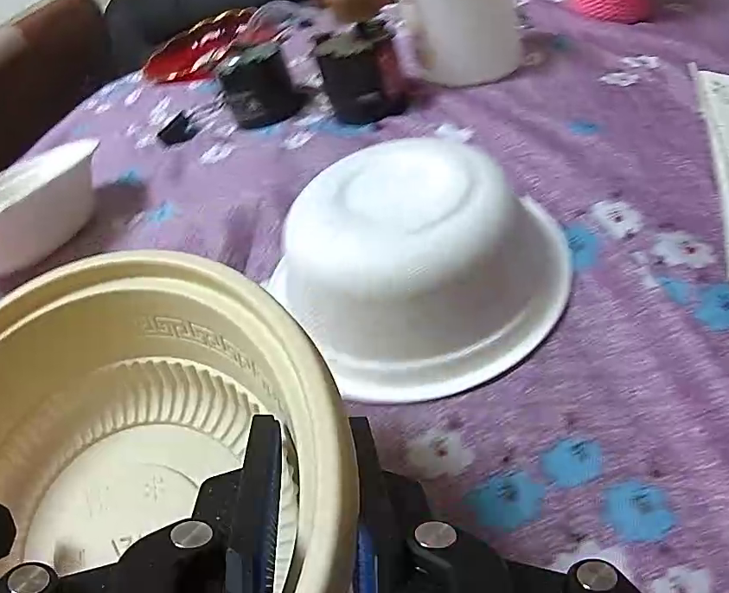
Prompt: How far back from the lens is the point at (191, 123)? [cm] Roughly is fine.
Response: approx. 44 cm

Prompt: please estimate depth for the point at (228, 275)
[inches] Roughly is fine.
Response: approx. 5 in

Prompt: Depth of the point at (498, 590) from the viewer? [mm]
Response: approx. 66 mm

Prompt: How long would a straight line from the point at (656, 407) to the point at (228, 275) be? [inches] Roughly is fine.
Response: approx. 6 in

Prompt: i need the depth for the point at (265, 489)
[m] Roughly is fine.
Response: approx. 0.09 m

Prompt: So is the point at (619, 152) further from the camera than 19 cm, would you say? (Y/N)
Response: Y

